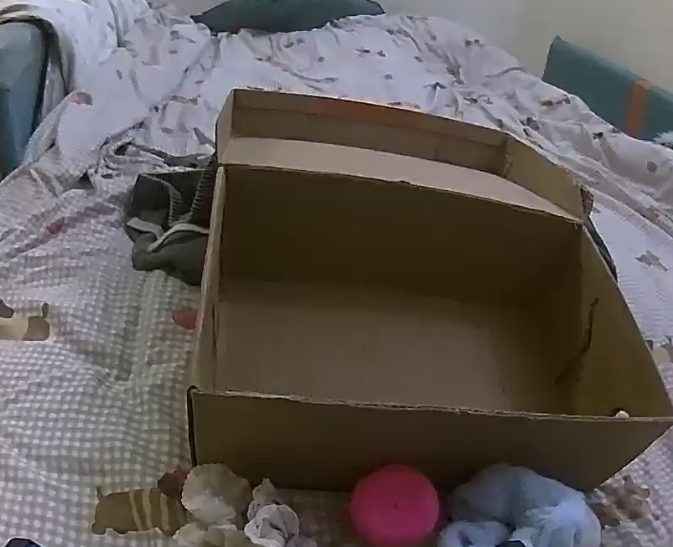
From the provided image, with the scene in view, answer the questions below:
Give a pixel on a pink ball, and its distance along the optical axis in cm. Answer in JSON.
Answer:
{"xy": [394, 504], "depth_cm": 24.6}

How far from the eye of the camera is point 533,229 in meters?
0.389

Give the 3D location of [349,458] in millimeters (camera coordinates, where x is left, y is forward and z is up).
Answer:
(-8, 254, -95)

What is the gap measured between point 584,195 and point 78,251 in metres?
0.445

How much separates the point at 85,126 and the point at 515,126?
2.837ft

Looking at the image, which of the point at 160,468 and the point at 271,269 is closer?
the point at 160,468

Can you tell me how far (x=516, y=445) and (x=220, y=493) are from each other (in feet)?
0.525

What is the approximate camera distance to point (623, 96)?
1.293m

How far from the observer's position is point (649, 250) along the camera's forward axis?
0.651 metres

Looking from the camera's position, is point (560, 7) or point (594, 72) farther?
point (560, 7)

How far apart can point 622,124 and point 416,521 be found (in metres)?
1.463

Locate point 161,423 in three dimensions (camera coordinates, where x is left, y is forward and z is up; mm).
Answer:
(109, 297, -91)

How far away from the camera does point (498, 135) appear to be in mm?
536

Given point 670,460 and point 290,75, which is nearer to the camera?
point 670,460

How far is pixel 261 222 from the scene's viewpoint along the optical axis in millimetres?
369

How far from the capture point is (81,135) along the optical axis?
57.5cm

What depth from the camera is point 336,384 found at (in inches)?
13.64

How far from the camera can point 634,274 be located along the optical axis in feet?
1.855
